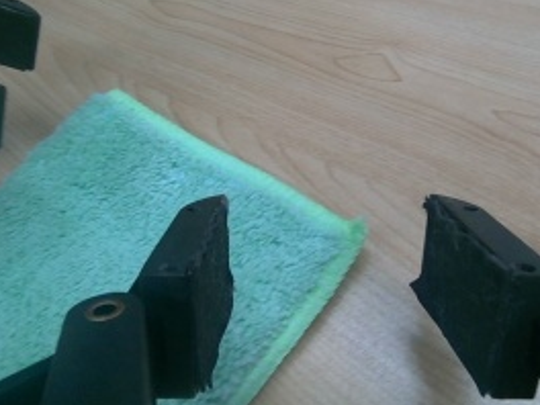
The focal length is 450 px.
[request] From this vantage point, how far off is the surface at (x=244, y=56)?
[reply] 20 centimeters
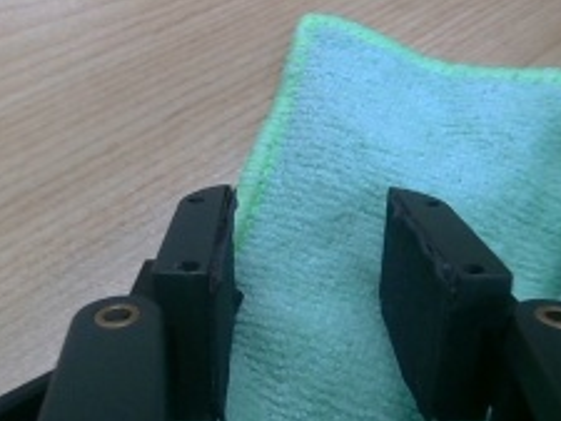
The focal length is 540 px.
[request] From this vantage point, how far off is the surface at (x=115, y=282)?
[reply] 11 centimeters
